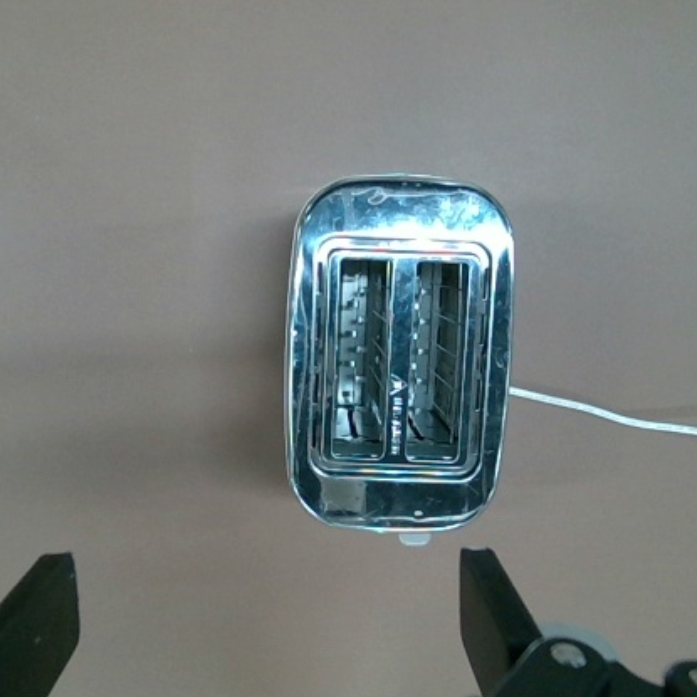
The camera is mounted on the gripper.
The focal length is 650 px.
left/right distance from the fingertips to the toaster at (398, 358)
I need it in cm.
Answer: Seen from the wrist camera, the toaster at (398, 358) is offset from the fingertips by 7.6 centimetres to the right.
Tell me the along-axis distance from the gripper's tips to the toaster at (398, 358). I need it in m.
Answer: The approach-axis offset between the TCP and the toaster at (398, 358) is 0.300 metres.
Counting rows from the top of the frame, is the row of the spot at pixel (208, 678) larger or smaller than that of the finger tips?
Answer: The row number is larger for the spot at pixel (208, 678).
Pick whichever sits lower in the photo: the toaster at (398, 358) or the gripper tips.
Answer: The gripper tips are lower in the photo.
